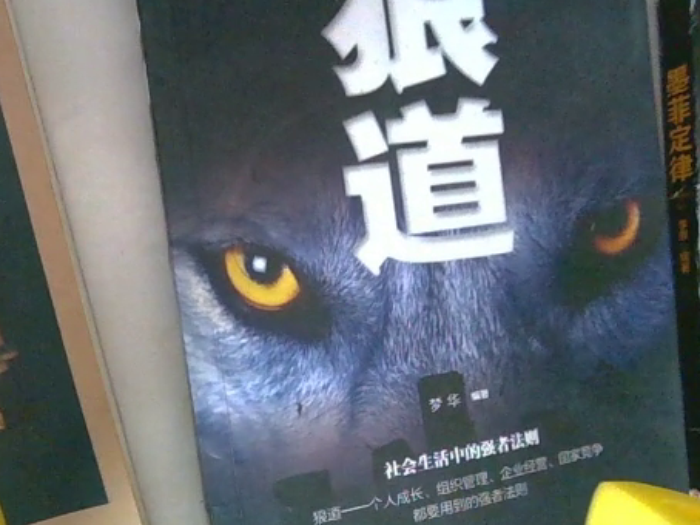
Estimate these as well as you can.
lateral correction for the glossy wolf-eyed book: right
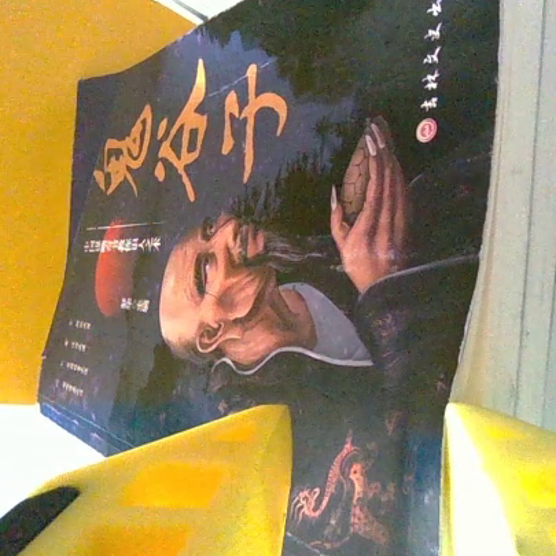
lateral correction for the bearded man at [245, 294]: left
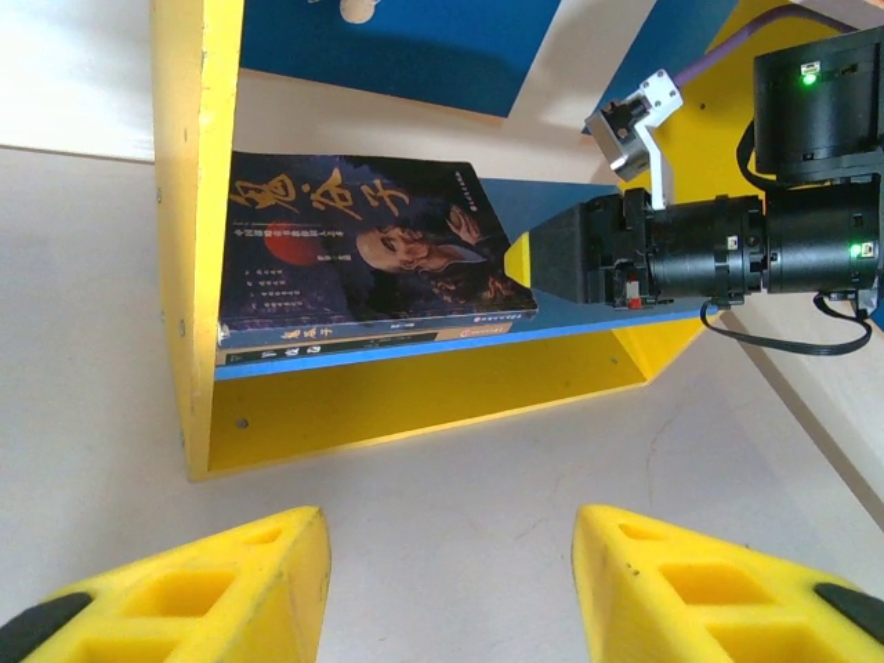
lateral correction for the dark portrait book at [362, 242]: left
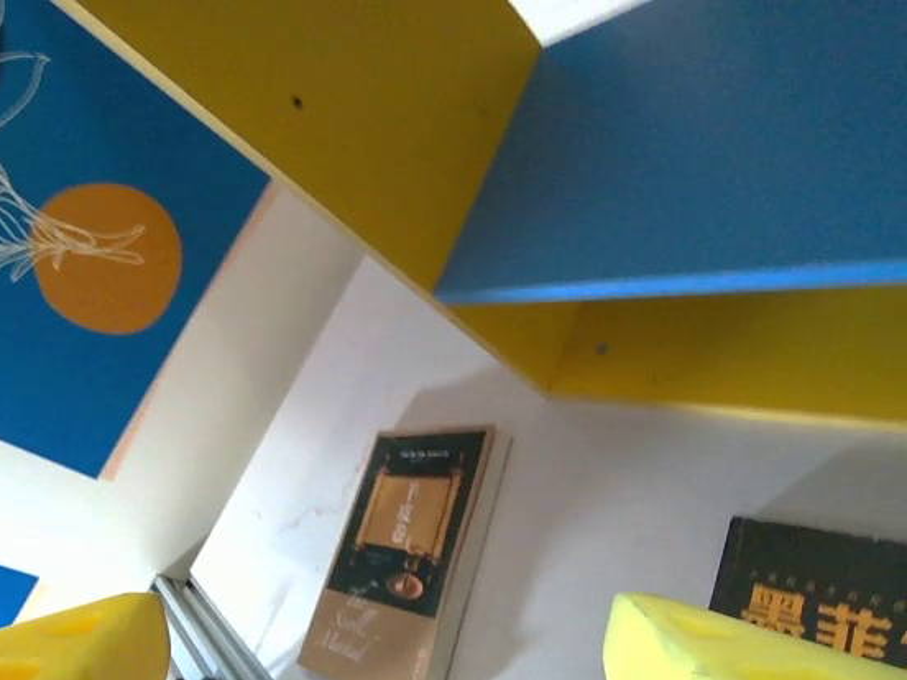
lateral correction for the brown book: right
